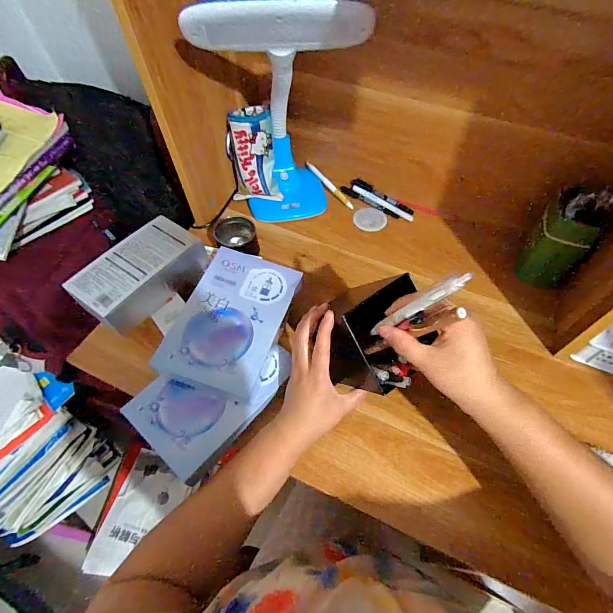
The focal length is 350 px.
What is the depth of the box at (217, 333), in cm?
49.1
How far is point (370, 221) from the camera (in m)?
0.674
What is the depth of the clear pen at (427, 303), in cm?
31.5
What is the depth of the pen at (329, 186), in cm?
70.5
